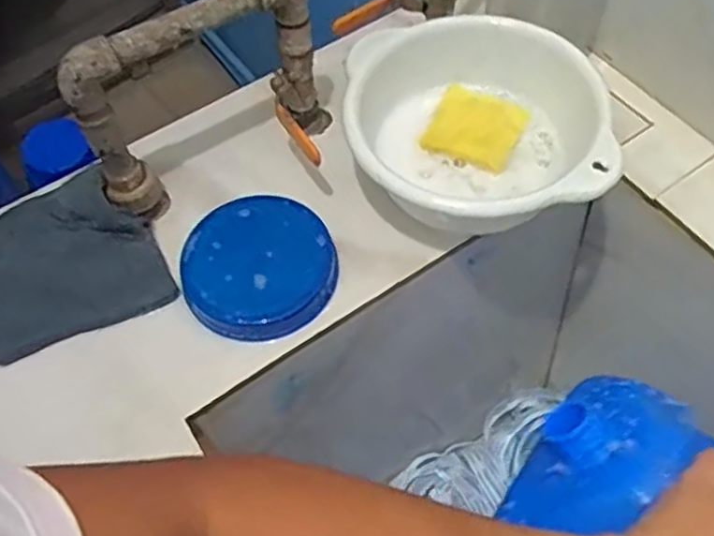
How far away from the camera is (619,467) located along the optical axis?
0.426 metres

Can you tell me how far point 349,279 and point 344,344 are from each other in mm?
56

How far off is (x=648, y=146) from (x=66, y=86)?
0.479 m

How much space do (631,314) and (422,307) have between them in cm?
21.3

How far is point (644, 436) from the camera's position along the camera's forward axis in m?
0.432

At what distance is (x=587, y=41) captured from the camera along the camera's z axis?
0.688 metres

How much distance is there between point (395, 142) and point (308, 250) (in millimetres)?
125

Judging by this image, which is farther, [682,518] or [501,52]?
[501,52]

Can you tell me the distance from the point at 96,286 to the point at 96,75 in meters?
0.173

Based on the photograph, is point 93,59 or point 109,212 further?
point 109,212

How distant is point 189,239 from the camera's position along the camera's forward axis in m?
0.586

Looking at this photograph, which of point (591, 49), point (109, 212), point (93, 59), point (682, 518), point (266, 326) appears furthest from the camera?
point (591, 49)

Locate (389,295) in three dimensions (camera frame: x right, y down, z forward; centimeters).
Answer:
(2.7, 2.2, 59.2)

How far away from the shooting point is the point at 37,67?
2.003 metres

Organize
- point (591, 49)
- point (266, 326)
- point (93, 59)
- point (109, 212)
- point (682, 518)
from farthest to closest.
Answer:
point (591, 49)
point (109, 212)
point (266, 326)
point (93, 59)
point (682, 518)

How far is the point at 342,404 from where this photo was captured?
0.659m

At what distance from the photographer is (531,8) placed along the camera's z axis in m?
0.659

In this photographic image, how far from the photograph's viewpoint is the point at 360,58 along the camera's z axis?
0.613m

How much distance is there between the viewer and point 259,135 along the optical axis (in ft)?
2.228

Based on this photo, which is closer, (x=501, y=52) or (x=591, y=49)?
(x=501, y=52)

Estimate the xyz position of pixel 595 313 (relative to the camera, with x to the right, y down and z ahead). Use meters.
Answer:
(0.244, 0.046, 0.744)

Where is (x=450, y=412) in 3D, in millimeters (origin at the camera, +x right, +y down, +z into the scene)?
(103, 159, 804)

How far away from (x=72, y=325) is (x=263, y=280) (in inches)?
6.10
